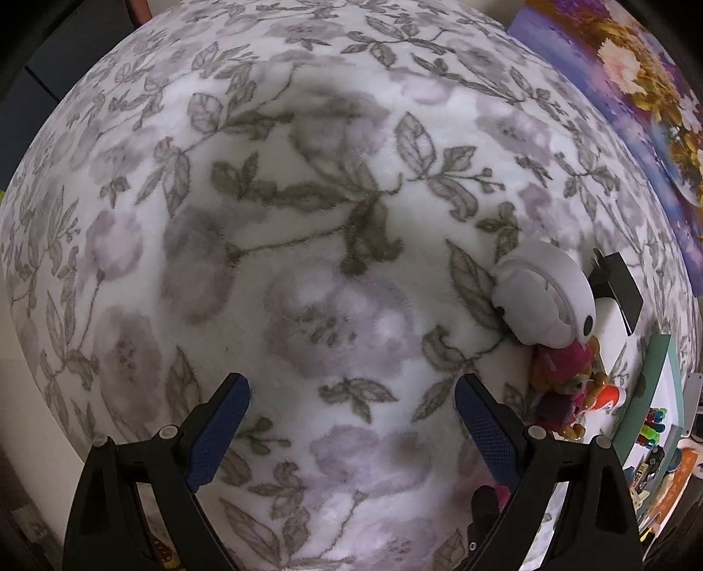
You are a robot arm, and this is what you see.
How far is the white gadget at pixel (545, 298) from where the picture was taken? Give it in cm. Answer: 11.3
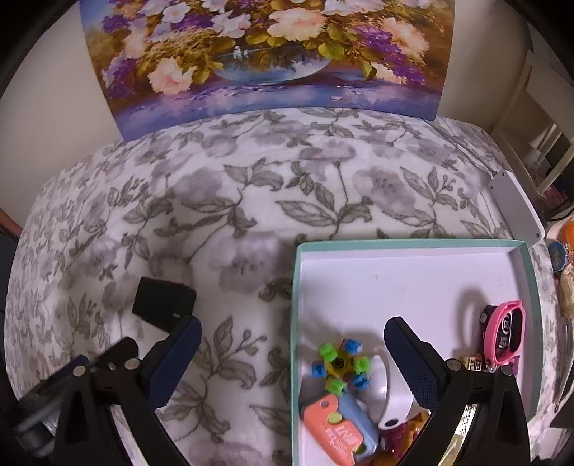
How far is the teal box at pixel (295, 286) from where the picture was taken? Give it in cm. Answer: 15.5
